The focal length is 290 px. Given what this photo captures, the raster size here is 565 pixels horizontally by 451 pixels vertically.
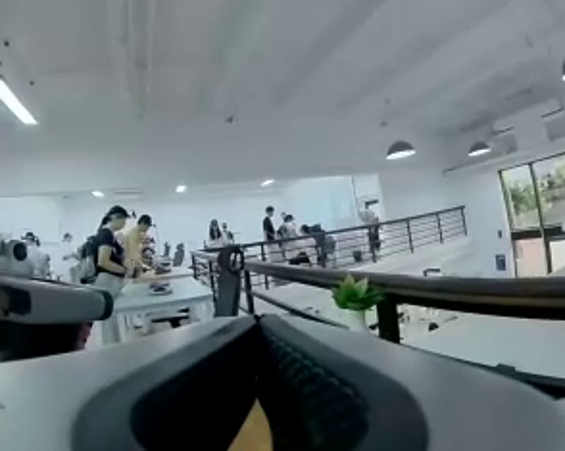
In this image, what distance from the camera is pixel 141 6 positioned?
2.23 metres

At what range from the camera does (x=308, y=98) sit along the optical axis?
17.257 ft

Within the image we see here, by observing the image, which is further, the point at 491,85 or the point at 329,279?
the point at 491,85

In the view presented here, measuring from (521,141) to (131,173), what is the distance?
8.15m

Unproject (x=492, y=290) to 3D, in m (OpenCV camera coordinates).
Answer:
(0.505, 0.171, 0.628)

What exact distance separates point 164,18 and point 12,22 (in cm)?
173.3

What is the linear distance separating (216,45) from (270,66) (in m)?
1.01

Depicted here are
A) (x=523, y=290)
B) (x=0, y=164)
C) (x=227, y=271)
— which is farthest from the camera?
(x=0, y=164)

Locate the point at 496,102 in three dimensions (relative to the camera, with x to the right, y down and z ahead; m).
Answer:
(5.202, -2.736, 5.700)

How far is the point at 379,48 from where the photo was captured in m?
3.98

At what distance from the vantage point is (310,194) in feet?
20.73

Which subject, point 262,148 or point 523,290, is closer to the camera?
point 523,290

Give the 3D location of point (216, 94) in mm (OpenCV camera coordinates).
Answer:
(-1177, -2312, 4712)

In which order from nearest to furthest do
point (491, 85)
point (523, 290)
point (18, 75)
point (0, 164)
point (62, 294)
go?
point (62, 294) < point (523, 290) < point (18, 75) < point (0, 164) < point (491, 85)

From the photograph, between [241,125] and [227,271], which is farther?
[241,125]

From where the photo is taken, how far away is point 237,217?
6.01m

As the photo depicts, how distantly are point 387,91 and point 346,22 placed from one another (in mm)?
2439

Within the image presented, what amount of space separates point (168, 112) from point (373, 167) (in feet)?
14.94

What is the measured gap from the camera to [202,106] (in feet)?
16.57

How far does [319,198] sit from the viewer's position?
6.39 meters

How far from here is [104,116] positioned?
174.58 inches

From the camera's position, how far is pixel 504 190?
640.0 cm

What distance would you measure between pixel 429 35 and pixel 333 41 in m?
1.58
